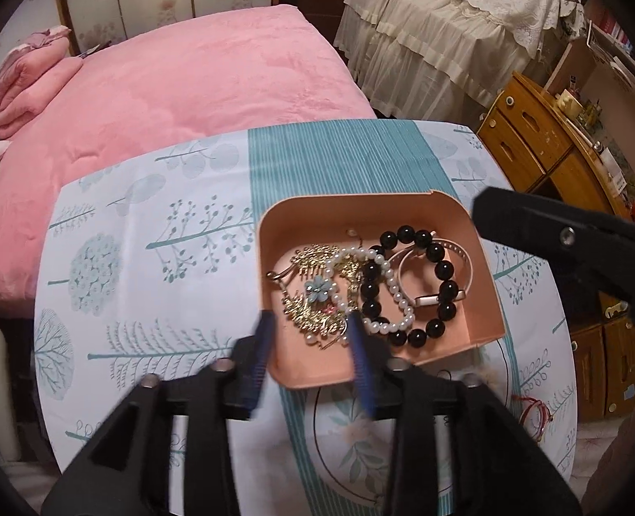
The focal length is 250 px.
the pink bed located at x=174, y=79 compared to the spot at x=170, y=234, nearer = the spot at x=170, y=234
